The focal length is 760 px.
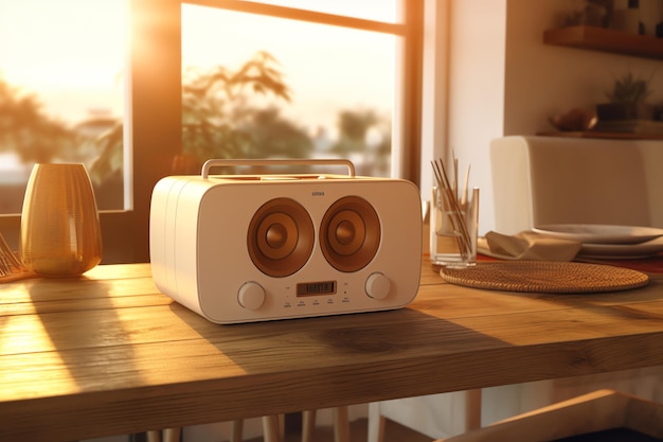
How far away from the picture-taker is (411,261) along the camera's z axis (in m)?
0.95

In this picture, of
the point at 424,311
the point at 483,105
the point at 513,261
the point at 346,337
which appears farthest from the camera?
the point at 483,105

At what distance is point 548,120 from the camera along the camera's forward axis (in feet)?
11.5

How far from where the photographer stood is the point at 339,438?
1.68 m

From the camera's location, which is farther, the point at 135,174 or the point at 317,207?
the point at 135,174

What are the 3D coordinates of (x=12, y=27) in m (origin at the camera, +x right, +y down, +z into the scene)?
(-1.13, -0.68, 2.68)

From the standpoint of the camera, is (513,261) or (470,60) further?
(470,60)

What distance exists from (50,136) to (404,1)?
5.72 ft

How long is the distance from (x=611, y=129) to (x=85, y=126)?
233 centimetres

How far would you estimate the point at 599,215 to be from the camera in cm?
286

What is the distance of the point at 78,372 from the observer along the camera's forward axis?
2.15 ft

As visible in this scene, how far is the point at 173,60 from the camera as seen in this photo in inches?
115

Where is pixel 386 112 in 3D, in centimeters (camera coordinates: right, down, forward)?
(26, -52, 362)

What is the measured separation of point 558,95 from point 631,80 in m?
0.42

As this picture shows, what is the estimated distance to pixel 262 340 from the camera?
78 cm

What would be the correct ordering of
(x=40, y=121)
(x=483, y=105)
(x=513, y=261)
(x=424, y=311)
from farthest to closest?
(x=483, y=105)
(x=40, y=121)
(x=513, y=261)
(x=424, y=311)

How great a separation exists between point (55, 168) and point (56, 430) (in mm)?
653

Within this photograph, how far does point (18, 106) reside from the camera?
8.90ft

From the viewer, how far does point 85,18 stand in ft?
9.18

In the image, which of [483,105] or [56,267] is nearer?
[56,267]

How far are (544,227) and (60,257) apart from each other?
106cm

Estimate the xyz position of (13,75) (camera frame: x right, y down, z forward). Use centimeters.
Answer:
(-113, -52, 270)

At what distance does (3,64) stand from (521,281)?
221cm
